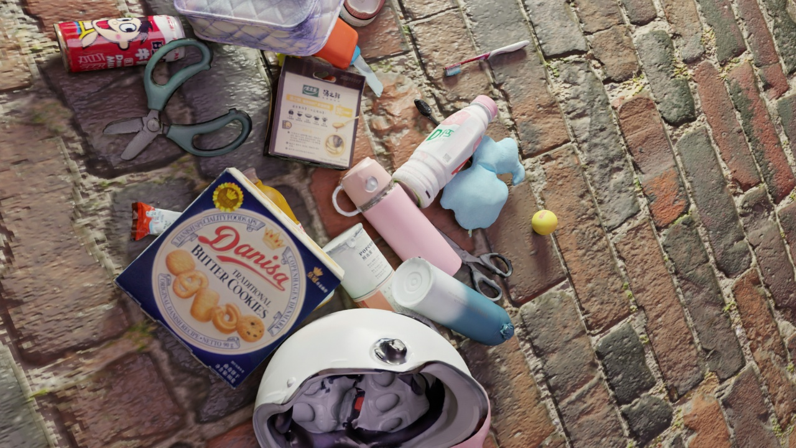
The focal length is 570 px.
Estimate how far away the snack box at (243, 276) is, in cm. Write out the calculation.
Edges: (174, 336), (291, 219)
Real size parallel to the image plane ≈ 18.9 cm
Apparent size = sqrt((291 - 174)^2 + (336 - 219)^2) = 165 px
Distance from the camera = focal length * real size / apparent size = 570 * 18.9 / 165 = 65.3 cm
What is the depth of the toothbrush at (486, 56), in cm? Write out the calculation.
Edges: (444, 73), (528, 40)
Real size parallel to the image plane ≈ 14.7 cm
Apparent size = sqrt((528 - 444)^2 + (73 - 40)^2) = 90 px
Distance from the camera = focal length * real size / apparent size = 570 * 14.7 / 90 = 93.1 cm
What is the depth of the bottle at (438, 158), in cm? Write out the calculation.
Edges: (493, 100), (408, 193)
Real size parallel to the image plane ≈ 18.3 cm
Apparent size = sqrt((493 - 408)^2 + (193 - 100)^2) = 126 px
Distance from the camera = focal length * real size / apparent size = 570 * 18.3 / 126 = 82.8 cm
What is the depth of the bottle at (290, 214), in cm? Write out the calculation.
Edges: (253, 168), (325, 303)
Real size parallel to the image plane ≈ 19.1 cm
Apparent size = sqrt((325 - 253)^2 + (303 - 168)^2) = 153 px
Distance from the camera = focal length * real size / apparent size = 570 * 19.1 / 153 = 71.2 cm
